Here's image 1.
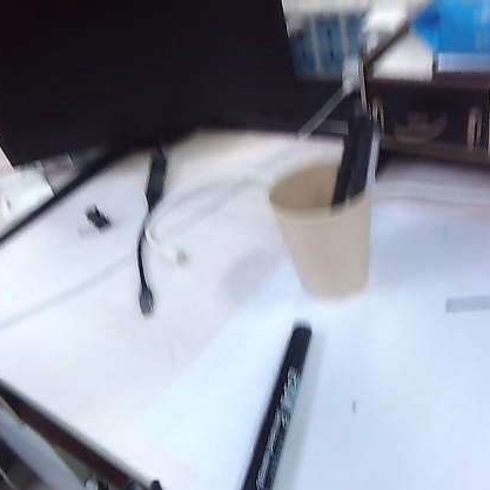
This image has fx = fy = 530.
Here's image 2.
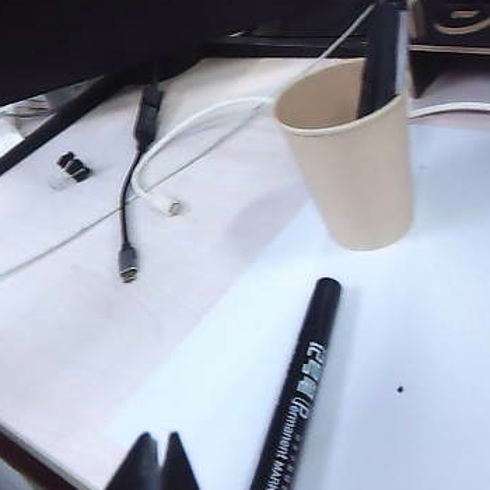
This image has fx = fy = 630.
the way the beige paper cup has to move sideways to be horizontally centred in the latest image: left.
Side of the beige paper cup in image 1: right.
